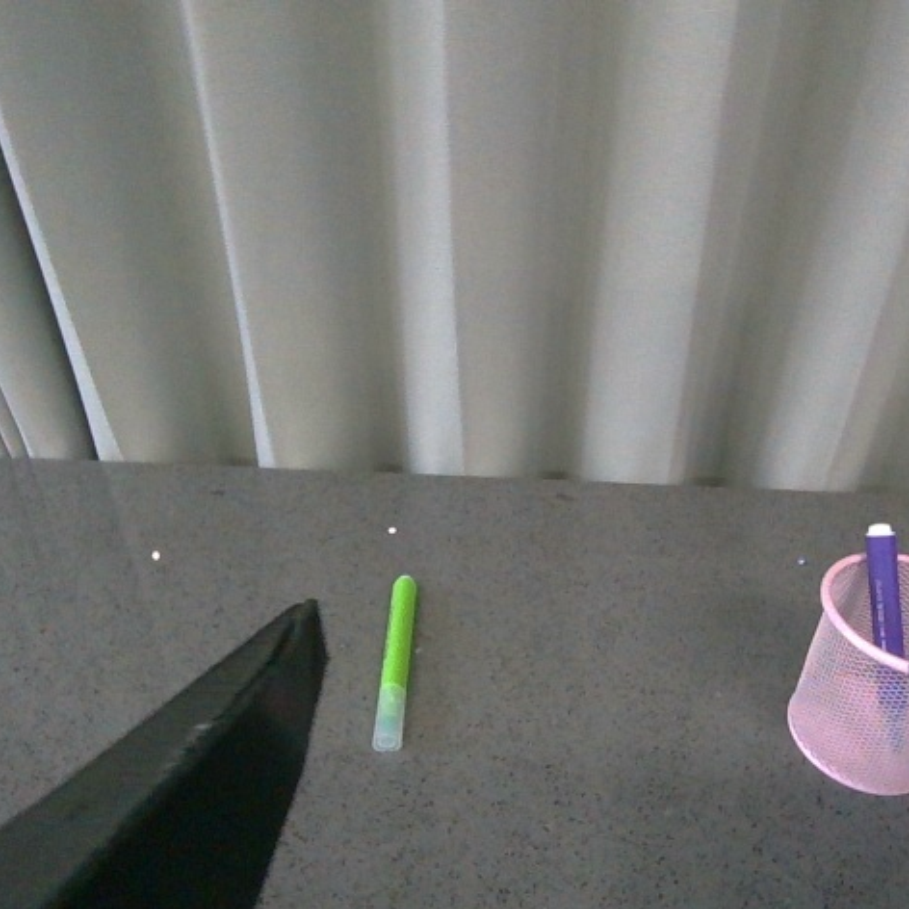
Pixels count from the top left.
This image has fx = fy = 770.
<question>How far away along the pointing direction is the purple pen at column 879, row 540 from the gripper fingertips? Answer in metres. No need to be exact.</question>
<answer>0.25 metres or so.</answer>
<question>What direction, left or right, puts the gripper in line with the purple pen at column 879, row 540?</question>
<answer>Confirmed: right.</answer>
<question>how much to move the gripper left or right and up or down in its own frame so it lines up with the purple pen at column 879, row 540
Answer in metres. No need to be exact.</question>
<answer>Go 0.17 metres to the right and 0.16 metres down.</answer>
